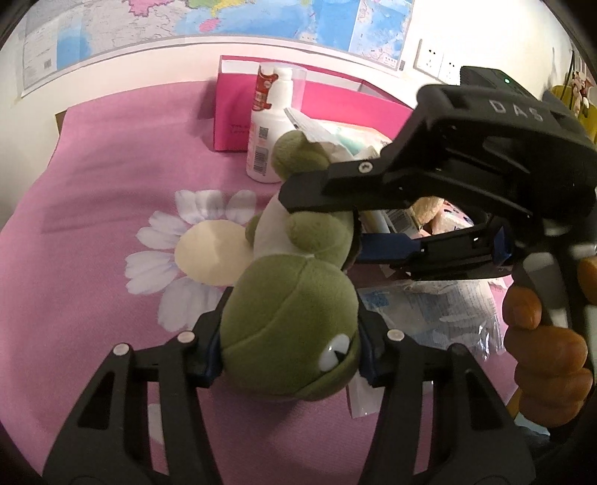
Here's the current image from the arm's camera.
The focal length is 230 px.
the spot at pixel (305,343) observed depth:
7.1cm
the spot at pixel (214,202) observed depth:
18.6cm
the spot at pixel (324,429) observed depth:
8.5cm
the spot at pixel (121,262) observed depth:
13.0cm
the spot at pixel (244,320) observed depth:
7.7cm
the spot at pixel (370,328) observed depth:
8.2cm
